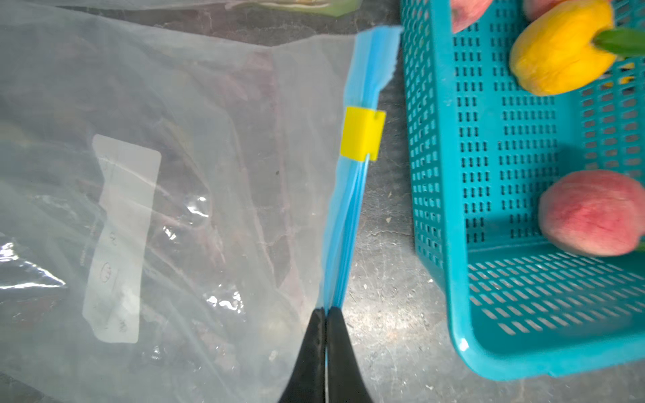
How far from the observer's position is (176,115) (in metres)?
0.206

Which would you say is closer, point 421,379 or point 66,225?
point 66,225

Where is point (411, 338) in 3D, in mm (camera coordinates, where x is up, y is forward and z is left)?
(-139, 233, -89)

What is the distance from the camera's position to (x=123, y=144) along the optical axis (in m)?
0.200

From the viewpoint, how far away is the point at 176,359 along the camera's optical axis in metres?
0.204

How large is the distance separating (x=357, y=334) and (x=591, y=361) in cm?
16.1

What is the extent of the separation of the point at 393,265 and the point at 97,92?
0.312m

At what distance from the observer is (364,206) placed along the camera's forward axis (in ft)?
0.745

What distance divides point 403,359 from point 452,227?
0.576ft

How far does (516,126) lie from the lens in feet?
0.826

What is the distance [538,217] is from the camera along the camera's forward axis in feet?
0.782

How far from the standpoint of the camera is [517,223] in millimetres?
250

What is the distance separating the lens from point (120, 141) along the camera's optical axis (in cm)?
20.0

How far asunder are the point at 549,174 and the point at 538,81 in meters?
0.101

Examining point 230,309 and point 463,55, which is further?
point 463,55

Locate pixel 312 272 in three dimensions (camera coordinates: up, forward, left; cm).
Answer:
(-7.1, 22.2, 1.2)

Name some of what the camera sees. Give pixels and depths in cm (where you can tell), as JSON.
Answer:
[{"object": "yellow slider", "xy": [361, 134]}, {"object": "flat zip-top bag", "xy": [174, 174], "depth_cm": 20.5}]
